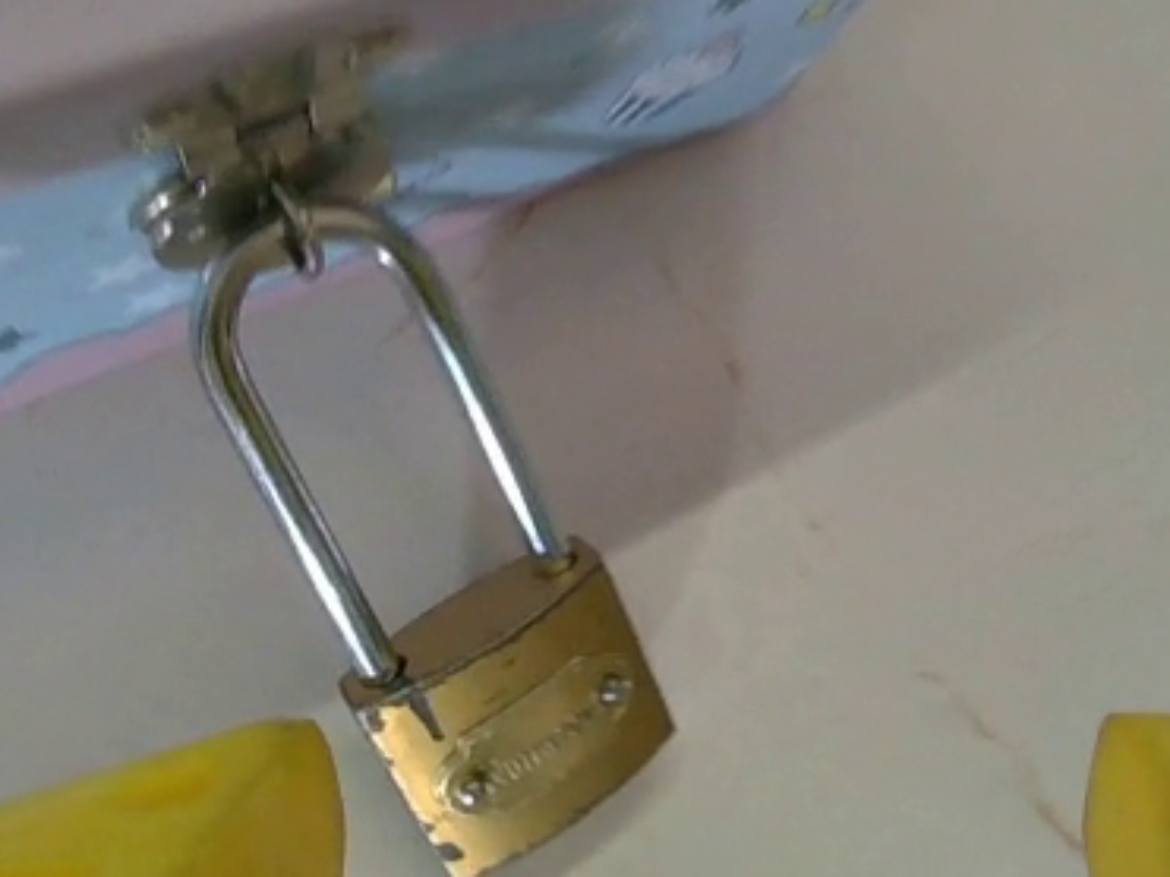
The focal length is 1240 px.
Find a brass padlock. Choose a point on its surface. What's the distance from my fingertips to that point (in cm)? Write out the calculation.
Where the fingertips would meet: at (713, 781), depth: about 9.4 cm
Brass padlock: at (512, 708), depth: about 12.8 cm
Forward = object depth - fingertip depth = 12.8 - 9.4 = 3.4 cm
Right of the fingertips: about -2.0 cm
Down from the fingertips: about 0.5 cm
Distance = sqrt(forward^2 + right^2 + down^2) = sqrt(3.4^2 + (-2.0)^2 + 0.5^2) = 4.0 cm
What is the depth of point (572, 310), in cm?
16.3
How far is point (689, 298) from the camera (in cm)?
16.8
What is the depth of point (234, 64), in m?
0.087
